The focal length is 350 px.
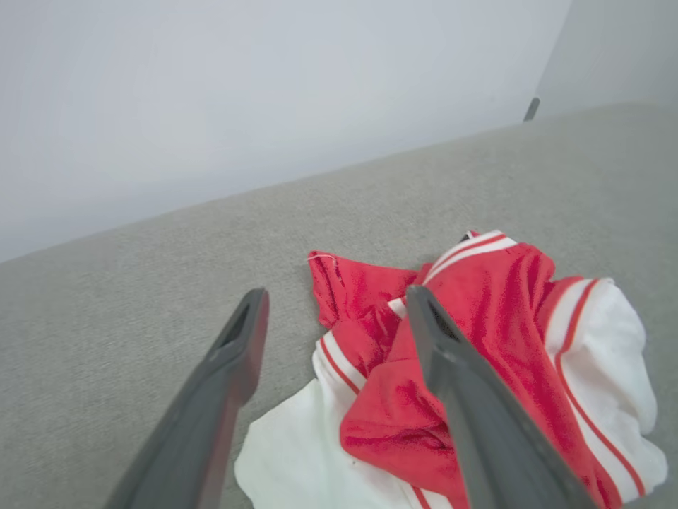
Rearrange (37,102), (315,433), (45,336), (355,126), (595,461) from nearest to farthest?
(595,461) → (315,433) → (45,336) → (37,102) → (355,126)

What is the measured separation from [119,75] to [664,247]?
1.841 ft

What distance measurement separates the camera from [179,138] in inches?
16.66

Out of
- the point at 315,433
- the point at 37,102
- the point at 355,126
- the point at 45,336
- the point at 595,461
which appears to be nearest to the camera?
the point at 595,461

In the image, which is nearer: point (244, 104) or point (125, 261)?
point (125, 261)

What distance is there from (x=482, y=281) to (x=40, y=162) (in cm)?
47.7

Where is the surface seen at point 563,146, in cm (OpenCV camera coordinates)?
(27.8, -13.4, 42.0)

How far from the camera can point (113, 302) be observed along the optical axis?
28.9 centimetres

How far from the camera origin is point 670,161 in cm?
40.1

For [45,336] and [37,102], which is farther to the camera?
[37,102]

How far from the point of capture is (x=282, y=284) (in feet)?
0.953

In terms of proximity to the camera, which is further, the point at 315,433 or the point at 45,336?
the point at 45,336

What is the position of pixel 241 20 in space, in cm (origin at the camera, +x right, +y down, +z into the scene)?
(-10.5, -25.0, 36.0)

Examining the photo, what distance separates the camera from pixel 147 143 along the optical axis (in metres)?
0.414

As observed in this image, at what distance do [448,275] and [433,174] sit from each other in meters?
0.186

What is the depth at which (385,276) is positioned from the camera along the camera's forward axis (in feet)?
0.934

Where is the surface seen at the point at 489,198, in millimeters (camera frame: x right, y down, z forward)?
(153, -57, 353)

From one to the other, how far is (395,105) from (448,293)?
38.6cm

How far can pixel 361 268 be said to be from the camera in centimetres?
28.6

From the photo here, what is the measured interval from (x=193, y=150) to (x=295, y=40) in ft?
0.610

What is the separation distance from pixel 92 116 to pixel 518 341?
1.504 ft

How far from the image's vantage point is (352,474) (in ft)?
0.655

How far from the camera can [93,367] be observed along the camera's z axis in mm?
251
